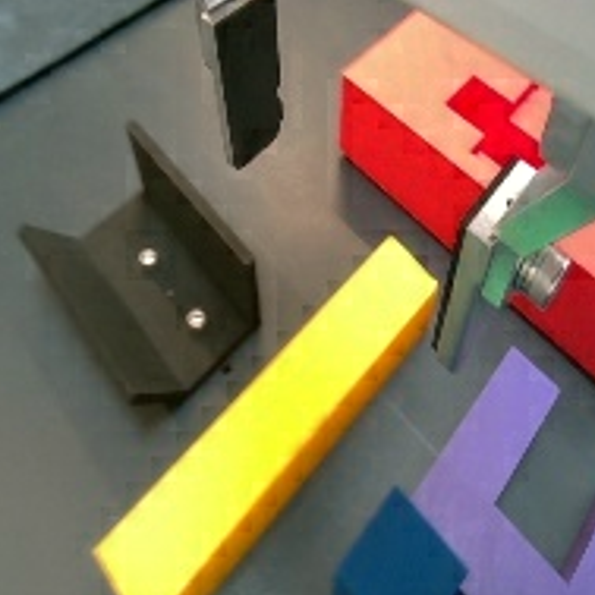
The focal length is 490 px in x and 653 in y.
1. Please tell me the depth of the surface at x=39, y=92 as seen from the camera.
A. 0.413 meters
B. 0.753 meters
A. 0.413 meters
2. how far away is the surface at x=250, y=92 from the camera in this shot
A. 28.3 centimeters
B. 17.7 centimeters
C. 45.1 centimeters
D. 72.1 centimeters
B. 17.7 centimeters
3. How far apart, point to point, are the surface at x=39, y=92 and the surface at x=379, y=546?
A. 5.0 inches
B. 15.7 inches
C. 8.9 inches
B. 15.7 inches
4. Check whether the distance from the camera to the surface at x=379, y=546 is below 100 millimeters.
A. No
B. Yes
A. No
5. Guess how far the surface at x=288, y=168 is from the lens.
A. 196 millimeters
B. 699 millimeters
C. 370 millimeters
C. 370 millimeters
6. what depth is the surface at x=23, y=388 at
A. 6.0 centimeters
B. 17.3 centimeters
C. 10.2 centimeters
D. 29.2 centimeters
D. 29.2 centimeters
